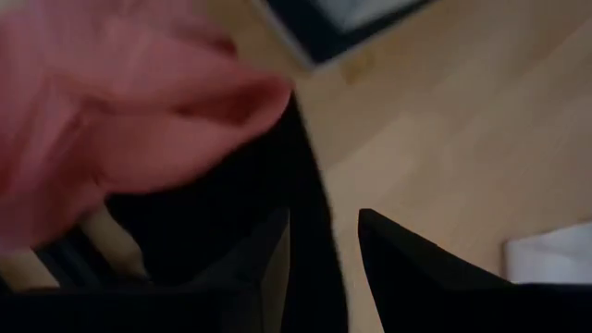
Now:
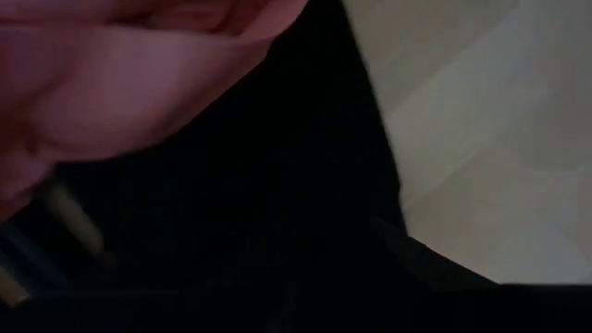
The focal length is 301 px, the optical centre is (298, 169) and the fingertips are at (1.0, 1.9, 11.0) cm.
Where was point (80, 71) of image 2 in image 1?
[143, 138]
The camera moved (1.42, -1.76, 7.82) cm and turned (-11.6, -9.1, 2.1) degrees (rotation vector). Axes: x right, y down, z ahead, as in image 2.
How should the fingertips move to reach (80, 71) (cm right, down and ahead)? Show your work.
In image 1: (143, 138)
Lens distortion: small
Corrected for the turn = (143, 138) rotated by (11.6, 9.1, -2.1) degrees = (193, 83)
Shift in x = 193 - 80 = 113 px
Pixels from centre = 193 - 298 = -105 px
Depth = (focal length · move right - pixels from centre · move ahead) / shift = (301 · 1.42 - (-105) · 7.82) / 113 = (427.42 - (-821.1)) / 113 = 1248.52 / 113 = 11.0 cm
Right of the camera ≈ -8.1 cm
Down from the camera ≈ -3.7 cm
Offset = (right, down, depth) - fingertips = (-8.1, -3.7, 11.0) - (1.0, 1.9, 11.0) = (-9.1, -5.6, 0.0) cm
Is that point where the fingertips would close? no
